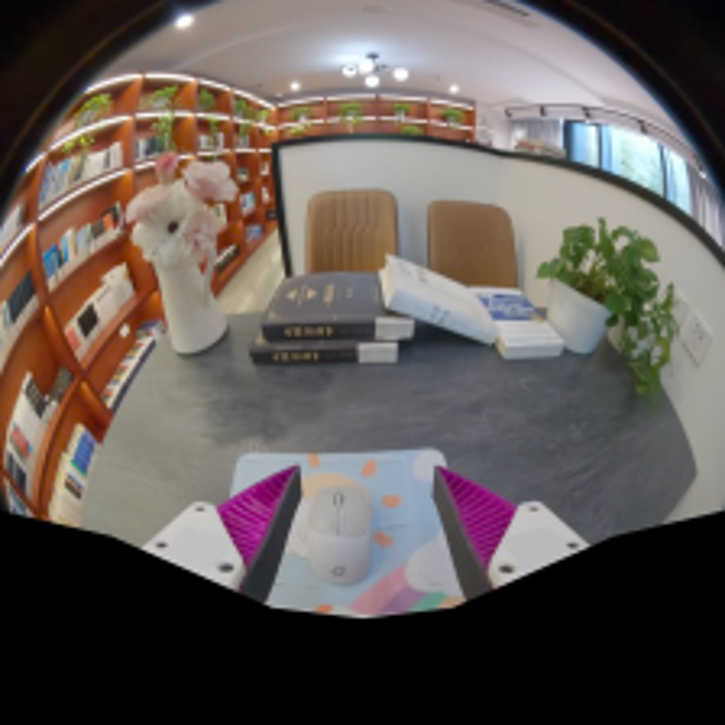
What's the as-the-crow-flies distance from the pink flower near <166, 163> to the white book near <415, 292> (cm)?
approximately 44.1 centimeters

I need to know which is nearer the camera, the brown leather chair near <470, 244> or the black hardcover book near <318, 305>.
the black hardcover book

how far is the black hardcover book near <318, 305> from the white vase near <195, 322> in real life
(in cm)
approximately 23.5 centimeters

